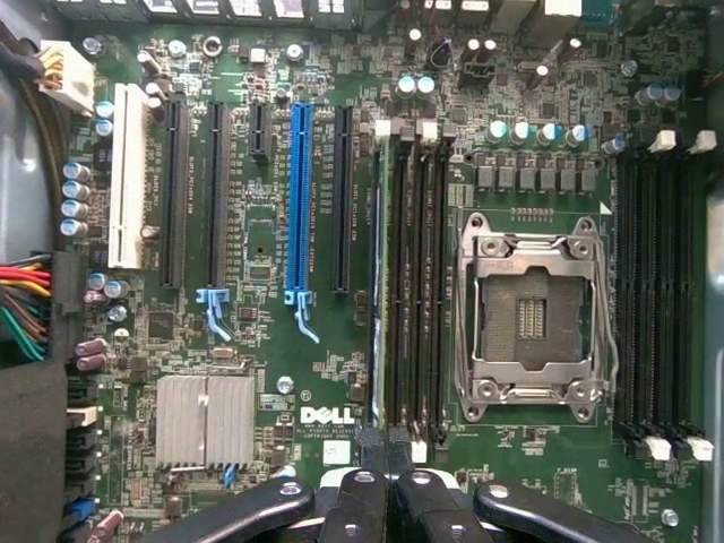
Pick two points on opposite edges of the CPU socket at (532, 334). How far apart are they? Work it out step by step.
Physical size ≈ 8.5 cm
Edge pixels: (532, 403), (533, 234)
Size in the image = √((533 − 532)² + (403 − 234)²) = 169 px
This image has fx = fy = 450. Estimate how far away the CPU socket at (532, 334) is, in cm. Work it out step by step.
Distance from the camera = focal length × physical size ÷ size in the image = 450 × 8.5 ÷ 169 = 22.6 cm
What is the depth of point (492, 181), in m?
0.226
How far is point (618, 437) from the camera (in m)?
0.227
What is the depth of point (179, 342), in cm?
22.1
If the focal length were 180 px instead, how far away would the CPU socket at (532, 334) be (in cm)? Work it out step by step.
Distance from the camera = focal length × physical size ÷ size in the image = 180 × 8.5 ÷ 169 = 9.1 cm
